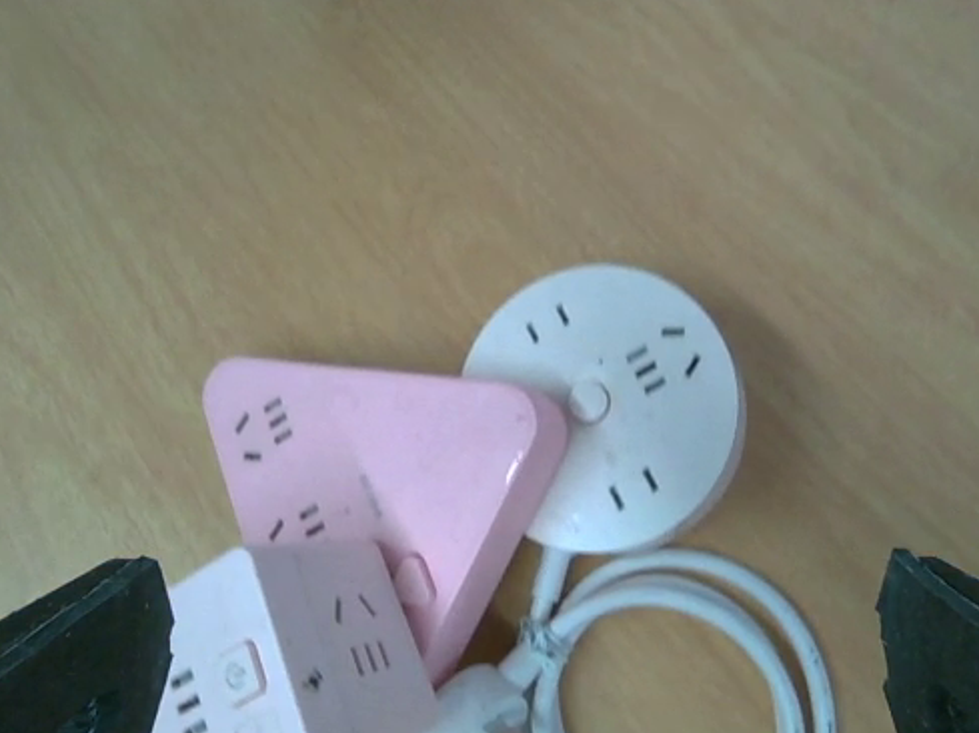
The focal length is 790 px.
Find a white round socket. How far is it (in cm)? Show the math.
Position in the image: (613, 341)
Edges: (562, 270), (667, 541)
Apparent size = √((667 − 562)² + (541 − 270)²) = 291 px
Physical size ≈ 10.1 cm
Distance = focal length × physical size / apparent size = 790 × 10.1 / 291 = 27.4 cm
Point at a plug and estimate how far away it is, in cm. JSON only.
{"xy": [297, 677], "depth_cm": 18.7}
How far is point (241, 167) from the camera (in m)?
0.37
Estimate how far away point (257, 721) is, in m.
0.18
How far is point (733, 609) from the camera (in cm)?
27.3
